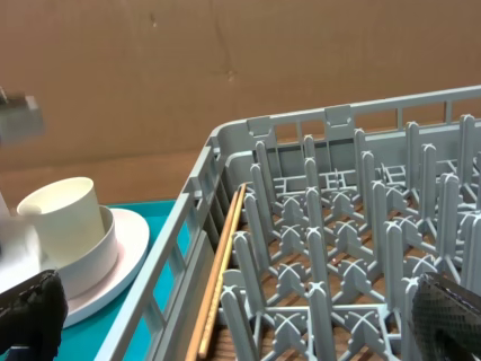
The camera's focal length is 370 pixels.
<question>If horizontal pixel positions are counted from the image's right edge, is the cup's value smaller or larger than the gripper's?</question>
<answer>larger</answer>
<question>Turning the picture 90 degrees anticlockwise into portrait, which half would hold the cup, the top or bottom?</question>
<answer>bottom</answer>
